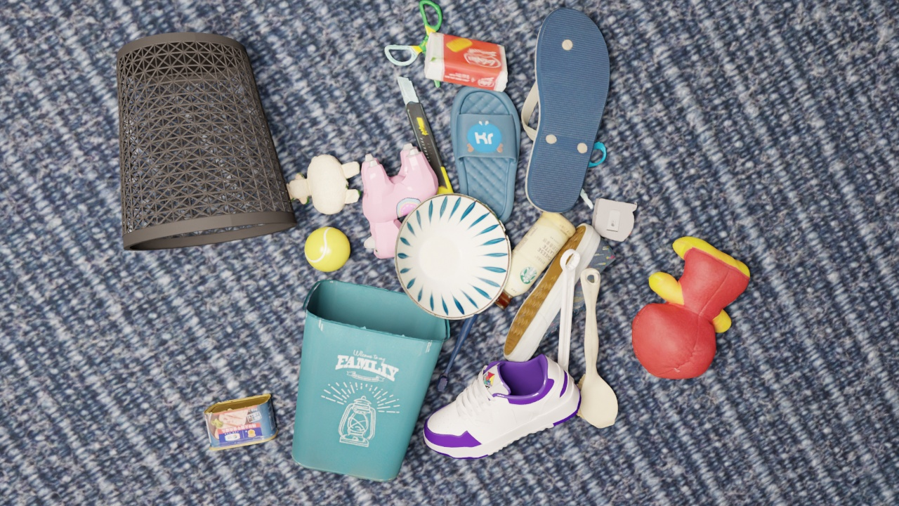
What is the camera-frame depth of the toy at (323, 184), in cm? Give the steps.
Opposite edges: (287, 189), (358, 190)
Real size across the view ≈ 10.3 cm
Size in pixels = √((358 - 287)² + (190 - 189)²) = 71 px
Focal length ≈ 640 px
Depth = focal length · real size / size in pixels = 640 · 10.3 / 71 = 92.8 cm
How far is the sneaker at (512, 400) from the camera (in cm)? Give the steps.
Opposite edges: (424, 440), (570, 376)
Real size across the view ≈ 23.0 cm
Size in pixels = √((570 - 424)² + (440 - 376)²) = 159 px
Depth = focal length · real size / size in pixels = 640 · 23.0 / 159 = 92.6 cm
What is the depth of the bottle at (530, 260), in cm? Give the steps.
Opposite edges: (564, 216), (495, 302)
Real size across the view ≈ 16.5 cm
Size in pixels = √((564 - 495)² + (302 - 216)²) = 110 px
Depth = focal length · real size / size in pixels = 640 · 16.5 / 110 = 96.0 cm
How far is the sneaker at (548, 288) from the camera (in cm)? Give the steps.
Opposite edges: (601, 237), (503, 353)
Real size across the view ≈ 22.5 cm
Size in pixels = √((601 - 503)² + (353 - 237)²) = 152 px
Depth = focal length · real size / size in pixels = 640 · 22.5 / 152 = 94.7 cm
